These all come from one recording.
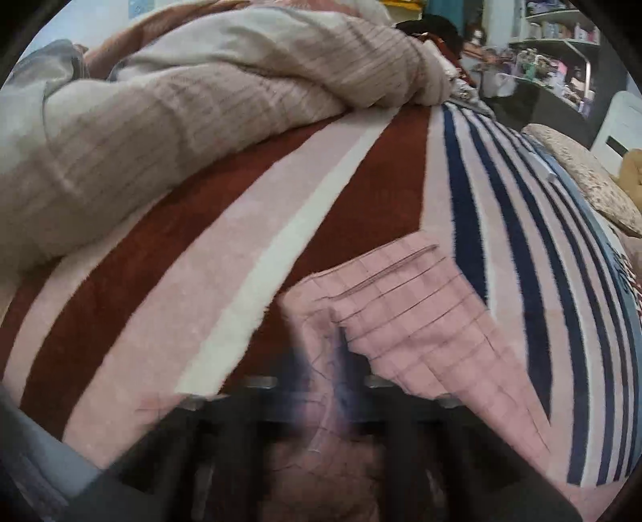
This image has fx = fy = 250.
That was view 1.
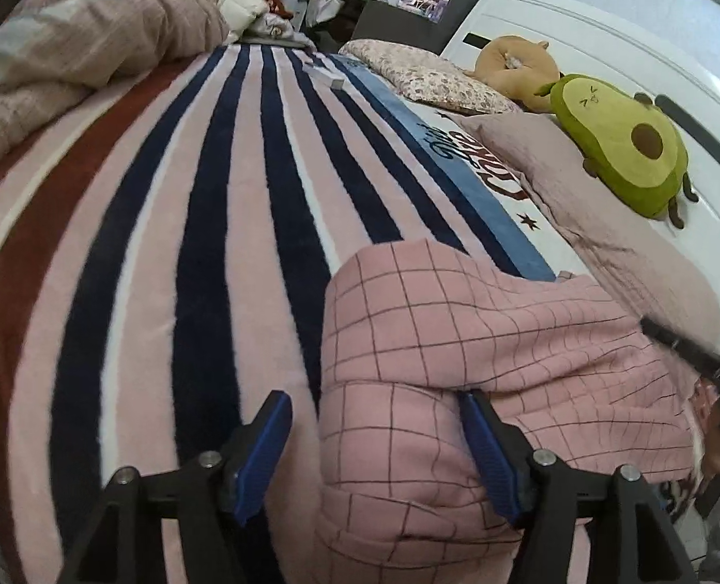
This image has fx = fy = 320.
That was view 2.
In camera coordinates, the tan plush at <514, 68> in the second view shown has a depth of seventy-one centimetres.
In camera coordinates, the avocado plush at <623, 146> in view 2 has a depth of forty-three centimetres.
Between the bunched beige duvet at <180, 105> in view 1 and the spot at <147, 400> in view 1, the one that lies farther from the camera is the bunched beige duvet at <180, 105> in view 1.
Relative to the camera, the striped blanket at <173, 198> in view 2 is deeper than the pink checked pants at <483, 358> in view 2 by nine centimetres.
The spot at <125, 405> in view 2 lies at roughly eleven centimetres from the camera.
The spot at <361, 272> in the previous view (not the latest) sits fifteen centimetres from the camera.
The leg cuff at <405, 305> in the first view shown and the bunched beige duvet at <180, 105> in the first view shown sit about twenty-four centimetres from each other.
